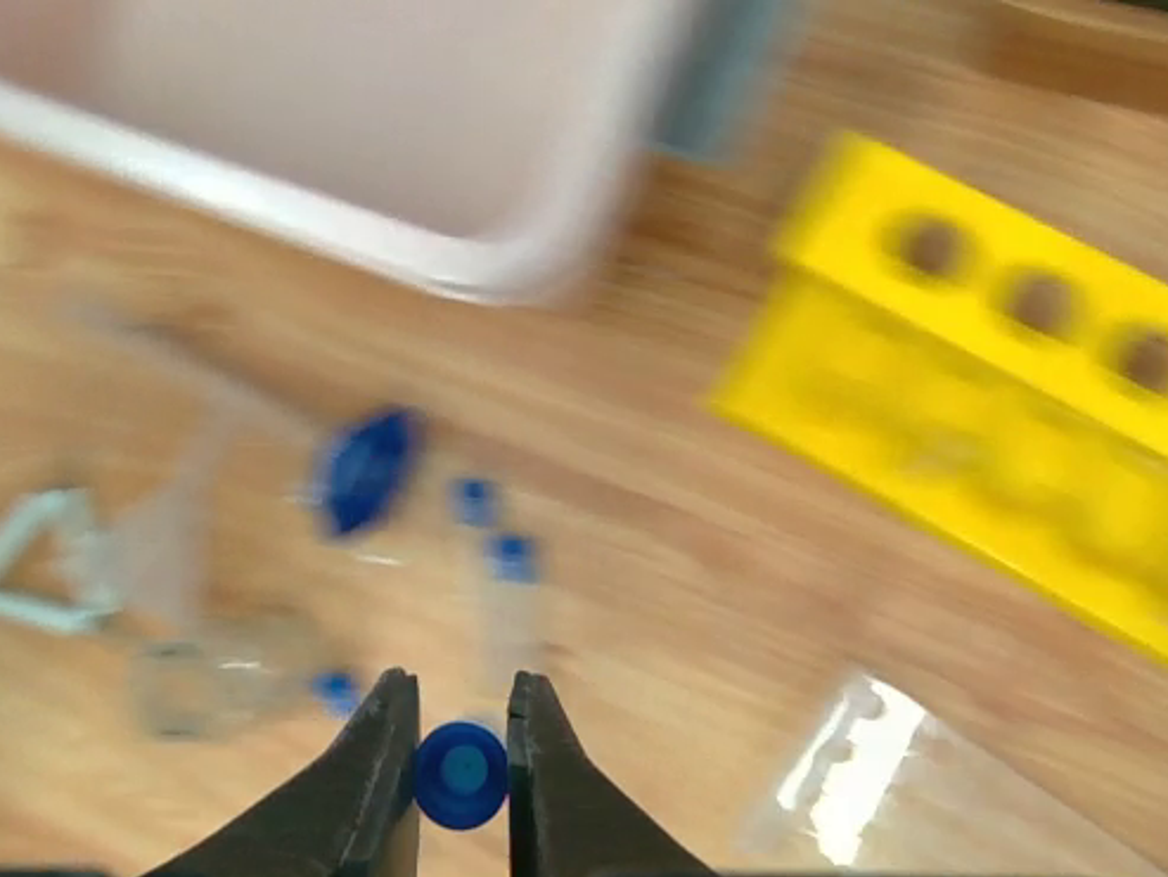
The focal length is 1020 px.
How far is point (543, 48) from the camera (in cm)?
38.5
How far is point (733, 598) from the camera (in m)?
0.374
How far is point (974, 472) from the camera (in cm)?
34.3
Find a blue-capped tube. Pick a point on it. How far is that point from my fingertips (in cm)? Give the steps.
Where the fingertips would meet: at (470, 697), depth: about 14.9 cm
Blue-capped tube: at (460, 776), depth: about 12.9 cm
Forward = object depth - fingertip depth = 12.9 - 14.9 = -2.0 cm
Right of the fingertips: about -0.1 cm
Down from the fingertips: about 0.7 cm
Distance = sqrt(forward^2 + right^2 + down^2) = sqrt((-2.0)^2 + (-0.1)^2 + 0.7^2) = 2.1 cm
